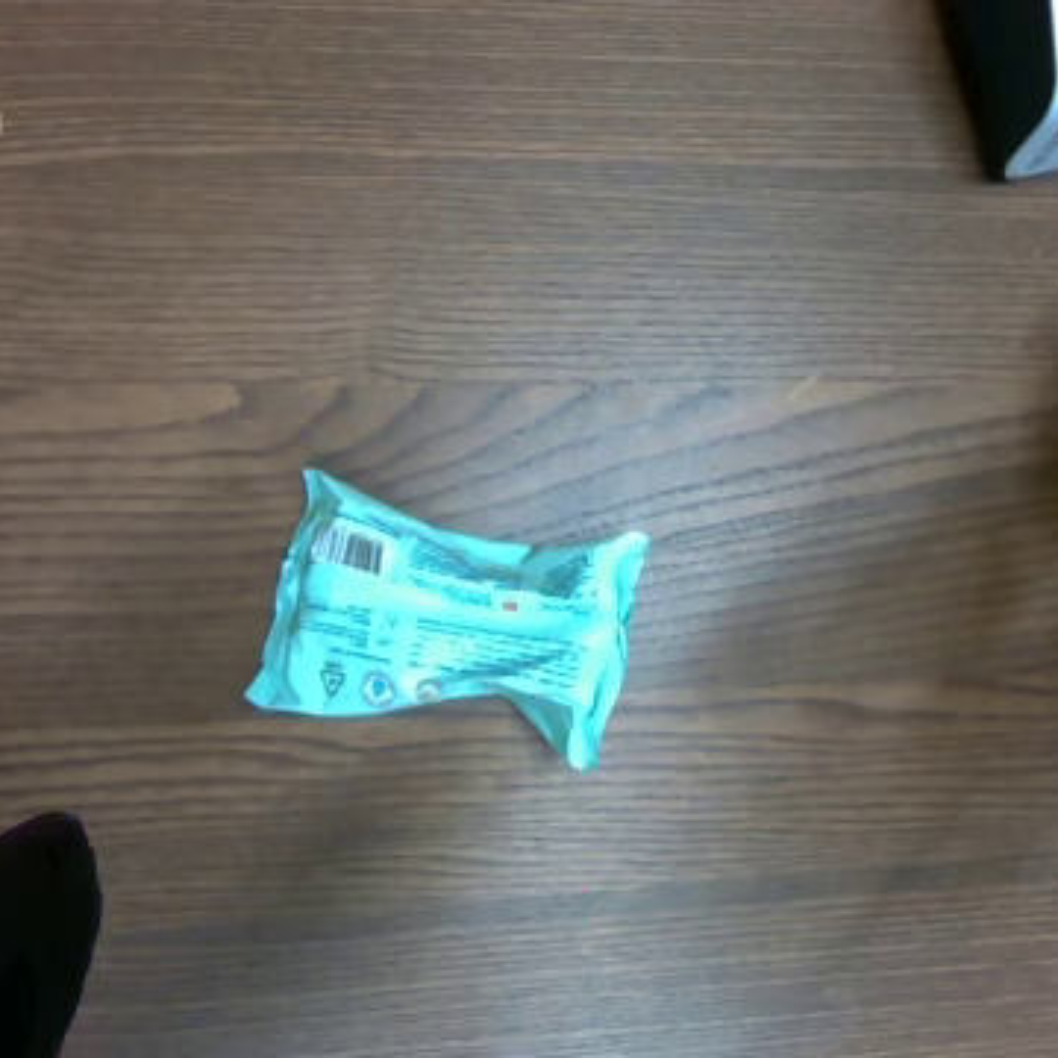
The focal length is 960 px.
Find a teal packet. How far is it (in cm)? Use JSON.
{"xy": [427, 615], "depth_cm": 32.6}
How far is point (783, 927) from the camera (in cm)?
36.8
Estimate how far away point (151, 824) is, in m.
0.335
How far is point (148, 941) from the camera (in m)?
0.332
